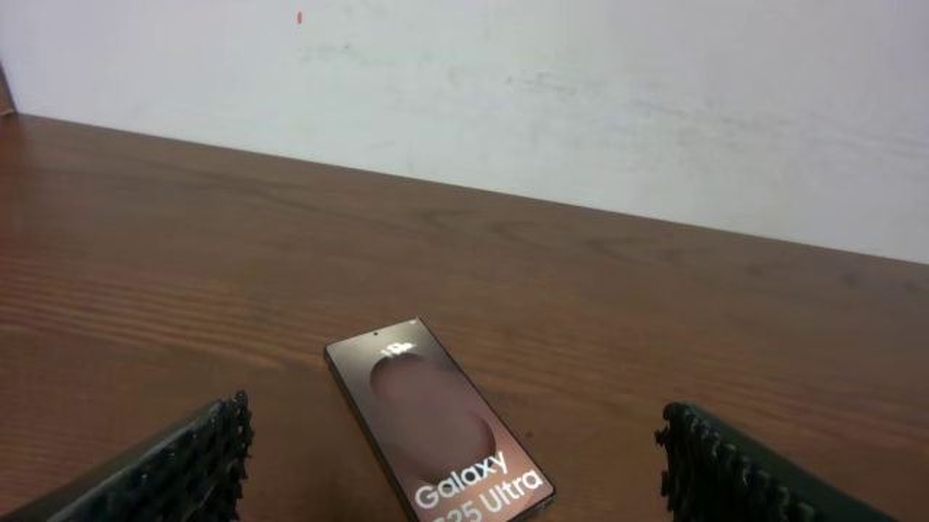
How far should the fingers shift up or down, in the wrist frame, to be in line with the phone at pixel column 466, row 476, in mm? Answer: Moving 147 mm down aligns it.
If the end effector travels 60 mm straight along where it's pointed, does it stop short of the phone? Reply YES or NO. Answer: YES
